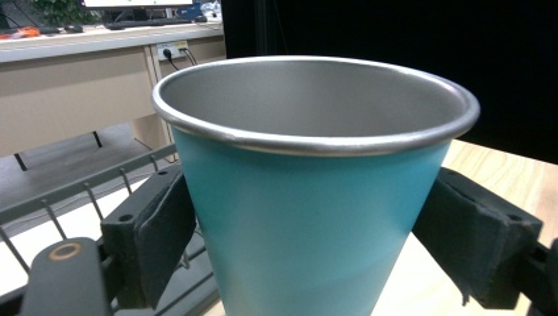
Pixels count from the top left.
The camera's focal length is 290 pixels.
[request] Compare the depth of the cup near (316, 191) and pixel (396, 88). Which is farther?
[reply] pixel (396, 88)
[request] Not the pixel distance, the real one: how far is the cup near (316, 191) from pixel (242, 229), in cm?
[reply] 2.1 cm
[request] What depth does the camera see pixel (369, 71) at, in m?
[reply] 0.110 m
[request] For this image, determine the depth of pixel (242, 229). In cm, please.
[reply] 6.4 cm
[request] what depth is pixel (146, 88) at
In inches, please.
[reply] 57.0 in
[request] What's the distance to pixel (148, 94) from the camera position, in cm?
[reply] 145.9 cm
